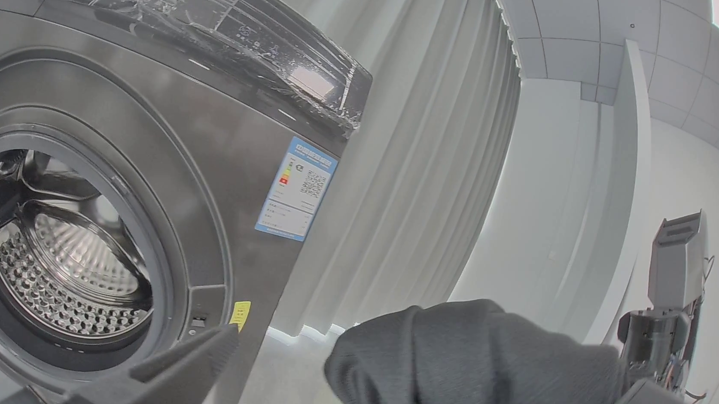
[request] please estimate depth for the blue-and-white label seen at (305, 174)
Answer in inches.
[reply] 9.8 inches.
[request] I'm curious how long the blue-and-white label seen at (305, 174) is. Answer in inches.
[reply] 4.3 inches.
